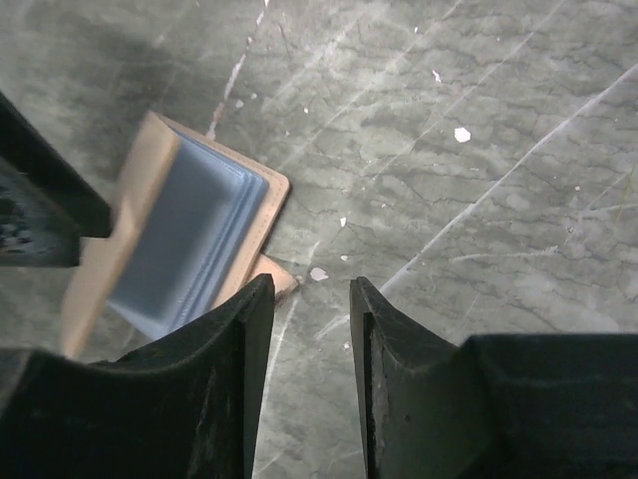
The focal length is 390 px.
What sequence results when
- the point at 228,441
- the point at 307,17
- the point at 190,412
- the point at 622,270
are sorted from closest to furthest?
the point at 190,412, the point at 228,441, the point at 622,270, the point at 307,17

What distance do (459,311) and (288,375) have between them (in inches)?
3.58

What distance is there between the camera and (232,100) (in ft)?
0.665

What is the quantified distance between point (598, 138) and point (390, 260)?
0.348ft

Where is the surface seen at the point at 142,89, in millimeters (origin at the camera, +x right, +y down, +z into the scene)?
(-101, -81, 213)

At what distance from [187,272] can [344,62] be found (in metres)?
0.135

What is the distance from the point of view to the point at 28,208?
0.111m

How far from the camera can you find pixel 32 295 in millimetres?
232

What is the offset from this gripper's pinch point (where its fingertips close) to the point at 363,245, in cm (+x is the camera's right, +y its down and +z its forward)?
(2.1, -1.2, 4.2)

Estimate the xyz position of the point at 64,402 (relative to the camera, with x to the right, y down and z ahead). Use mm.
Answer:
(-26, 17, 39)

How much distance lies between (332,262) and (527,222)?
0.092 m

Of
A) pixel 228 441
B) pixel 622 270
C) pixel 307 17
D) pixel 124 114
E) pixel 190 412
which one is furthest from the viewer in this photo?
pixel 124 114

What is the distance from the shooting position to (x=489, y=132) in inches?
7.04

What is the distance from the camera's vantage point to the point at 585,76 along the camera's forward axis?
17.1 centimetres

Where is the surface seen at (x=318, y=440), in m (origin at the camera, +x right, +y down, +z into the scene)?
(-0.004, 0.104, 0.199)

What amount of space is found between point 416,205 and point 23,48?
0.798ft

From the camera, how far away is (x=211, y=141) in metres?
0.206

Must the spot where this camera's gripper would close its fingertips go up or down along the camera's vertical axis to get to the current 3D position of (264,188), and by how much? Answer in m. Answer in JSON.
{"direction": "up", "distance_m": 0.041}

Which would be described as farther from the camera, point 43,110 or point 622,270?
point 43,110

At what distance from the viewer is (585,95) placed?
0.560ft

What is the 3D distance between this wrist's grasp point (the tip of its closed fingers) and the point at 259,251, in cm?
6.2

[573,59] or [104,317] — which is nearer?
[573,59]

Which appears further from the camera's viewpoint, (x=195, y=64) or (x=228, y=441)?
(x=195, y=64)

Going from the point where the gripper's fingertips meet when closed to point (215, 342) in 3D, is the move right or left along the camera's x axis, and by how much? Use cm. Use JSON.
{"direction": "left", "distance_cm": 2.1}

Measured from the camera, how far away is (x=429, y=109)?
184 millimetres

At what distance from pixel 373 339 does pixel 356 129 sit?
0.128 m

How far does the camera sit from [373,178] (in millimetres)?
190
